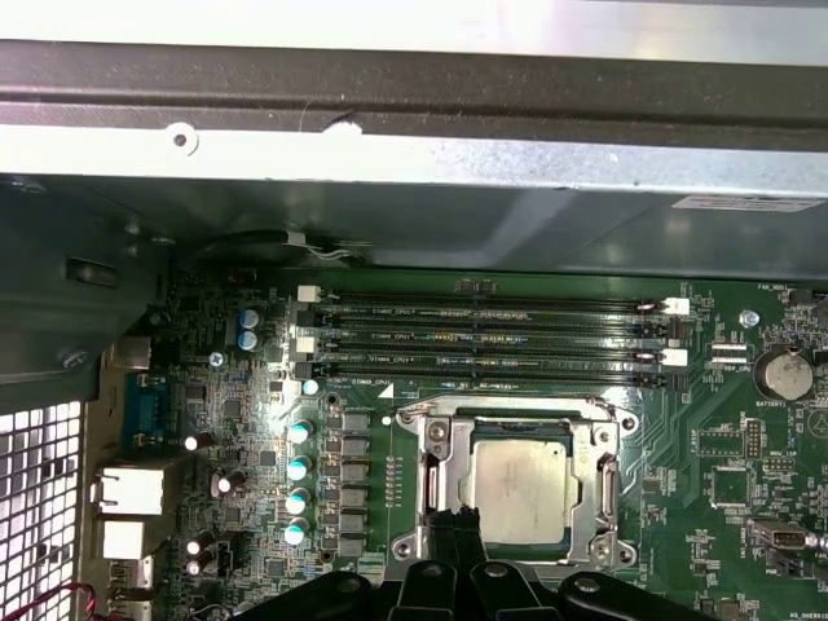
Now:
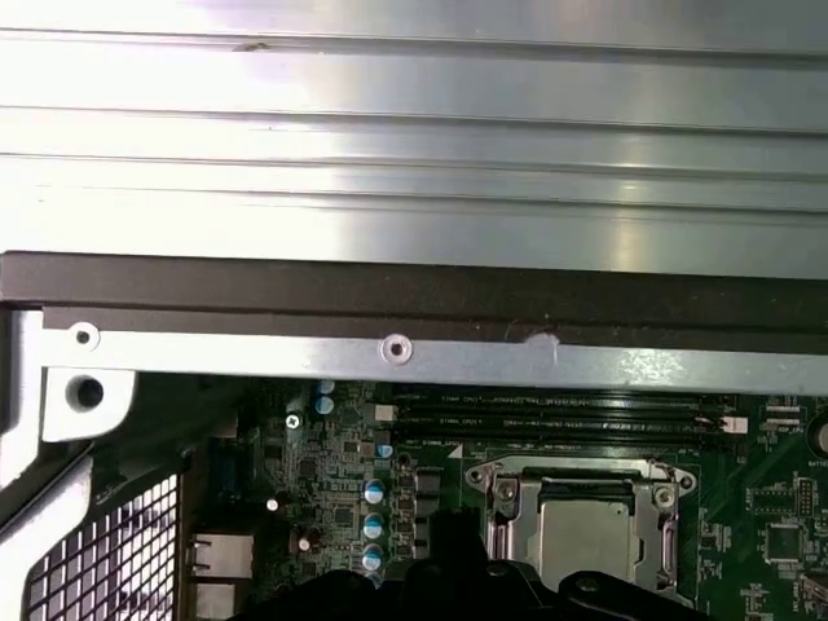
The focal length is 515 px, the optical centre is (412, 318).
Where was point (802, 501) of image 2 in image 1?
[750, 443]
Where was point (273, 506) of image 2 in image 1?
[192, 445]
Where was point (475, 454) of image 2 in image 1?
[407, 394]
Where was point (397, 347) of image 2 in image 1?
[181, 138]
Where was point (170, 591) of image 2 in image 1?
[69, 527]
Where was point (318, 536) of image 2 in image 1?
[243, 479]
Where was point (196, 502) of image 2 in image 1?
[107, 438]
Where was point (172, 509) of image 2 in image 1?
[73, 438]
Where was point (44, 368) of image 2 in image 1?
out of view
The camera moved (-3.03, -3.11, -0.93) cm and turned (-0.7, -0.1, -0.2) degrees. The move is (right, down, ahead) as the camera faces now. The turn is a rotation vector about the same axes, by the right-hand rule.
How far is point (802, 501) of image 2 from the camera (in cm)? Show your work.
Match in image 1: (750, 443)
Lens distortion: small
Without the rotation = (750, 443) rotated by (0.7, 0.1, 0.2) degrees = (750, 438)
Shift in y = 438 − 501 = -63 px
Pixels from centre = 438 − 318 = 120 px
Depth = (focal length × move down − pixels from centre × move ahead) / shift = (515 × (-3.11) − 120 × (-0.93)) / (-63) = (-1601.65 − (-111.6)) / (-63) = -1490.05 / (-63) = 23.7 cm
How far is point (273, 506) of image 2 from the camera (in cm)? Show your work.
Match in image 1: (192, 445)
Lens distortion: small
Without the rotation = (192, 445) rotated by (0.7, 0.1, 0.2) degrees = (193, 437)
Shift in x = 193 − 273 = -80 px
Pixels from centre = 193 − 412 = -219 px
Depth = (focal length × move right − pixels from centre × move ahead) / shift = (515 × (-3.03) − (-219) × (-0.93)) / (-80) = (-1560.45 − 203.67) / (-80) = -1764.12 / (-80) = 22.1 cm
